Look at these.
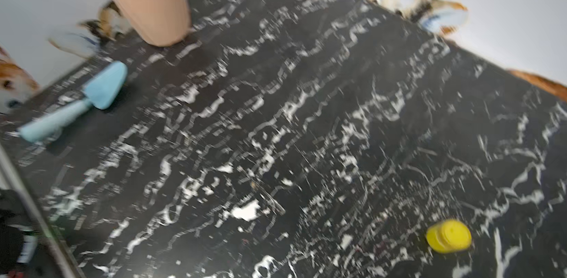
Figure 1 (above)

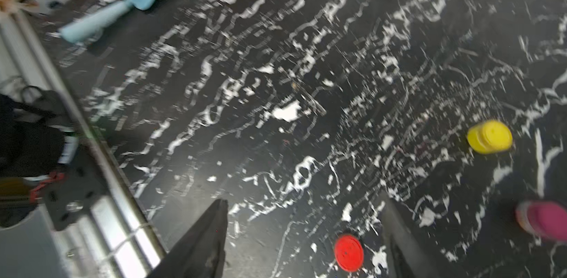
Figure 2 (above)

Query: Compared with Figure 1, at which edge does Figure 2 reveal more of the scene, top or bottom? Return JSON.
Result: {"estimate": "bottom"}
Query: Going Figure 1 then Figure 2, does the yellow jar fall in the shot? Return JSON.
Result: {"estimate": "no"}
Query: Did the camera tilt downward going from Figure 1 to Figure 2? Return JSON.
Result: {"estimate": "yes"}
